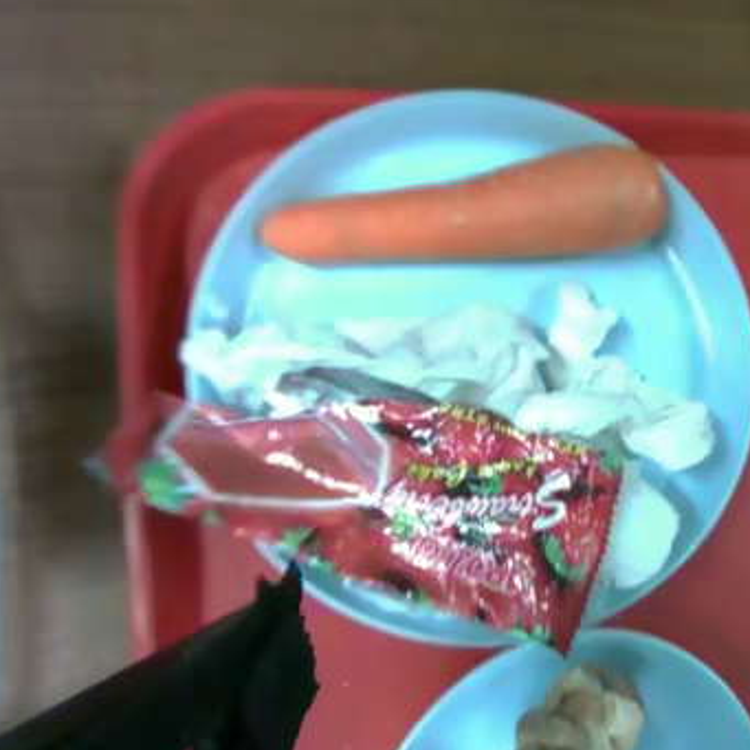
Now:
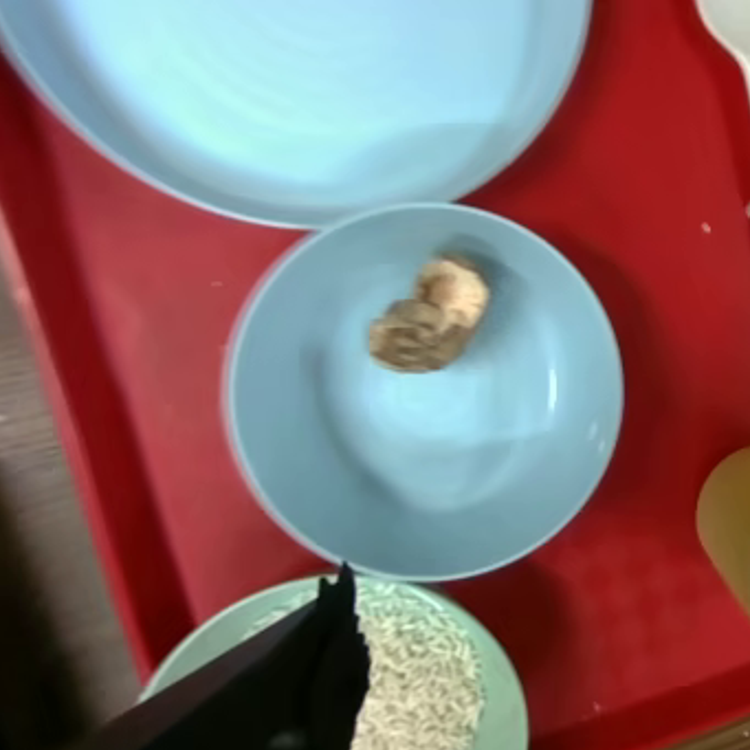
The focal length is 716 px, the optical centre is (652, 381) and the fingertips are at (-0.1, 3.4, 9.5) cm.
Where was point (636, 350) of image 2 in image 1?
out of view
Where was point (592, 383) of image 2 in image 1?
out of view
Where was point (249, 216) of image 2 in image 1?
[404, 630]
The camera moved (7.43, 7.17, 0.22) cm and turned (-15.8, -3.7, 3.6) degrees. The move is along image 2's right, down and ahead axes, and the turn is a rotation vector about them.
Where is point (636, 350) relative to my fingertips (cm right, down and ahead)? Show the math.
Match in image 1: out of view, so can't triangulate
Estimated depth: about 28.7 cm
Right of the camera = (x - centre x) * depth / focal length = (636 - 652) * 28.7 / 716 = -0.6 cm
Down from the camera = (y - centre y) * depth / focal length = (350 - 381) * 28.7 / 716 = -1.2 cm
From the fingertips = (right, down, depth) - fingertips = (-0.6, -1.2, 28.7) - (-0.1, 3.4, 9.5) = (-0.5, -4.6, 19.2) cm
Between the fingers? no
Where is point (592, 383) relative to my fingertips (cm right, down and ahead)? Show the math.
Match in image 1: out of view, so can't triangulate
Estimated depth: about 26.5 cm
Right of the camera = (x - centre x) * depth / focal length = (592 - 652) * 26.5 / 716 = -2.2 cm
Down from the camera = (y - centre y) * depth / focal length = (383 - 381) * 26.5 / 716 = 0.1 cm
From the fingertips = (right, down, depth) - fingertips = (-2.2, 0.1, 26.5) - (-0.1, 3.4, 9.5) = (-2.1, -3.3, 17.0) cm
Between the fingers? no
